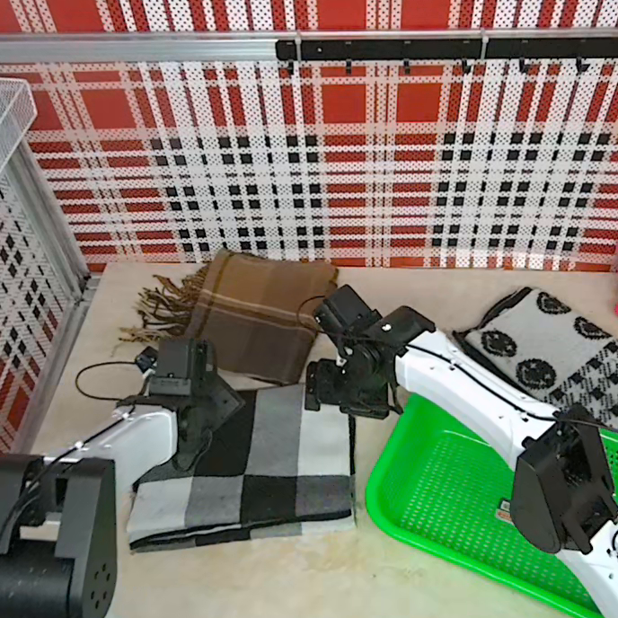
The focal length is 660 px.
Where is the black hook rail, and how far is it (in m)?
(407, 52), 0.899 m
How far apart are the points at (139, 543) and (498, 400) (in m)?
0.546
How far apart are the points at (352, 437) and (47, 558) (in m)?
0.561
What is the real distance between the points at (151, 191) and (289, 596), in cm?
71.5
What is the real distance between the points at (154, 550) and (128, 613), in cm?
8.4
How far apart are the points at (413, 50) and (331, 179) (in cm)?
29.1
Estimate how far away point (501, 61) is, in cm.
96.2
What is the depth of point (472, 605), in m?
0.858
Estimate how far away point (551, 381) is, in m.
1.030
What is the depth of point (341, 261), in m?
1.277
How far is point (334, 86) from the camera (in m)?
0.996
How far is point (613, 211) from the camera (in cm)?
118.6
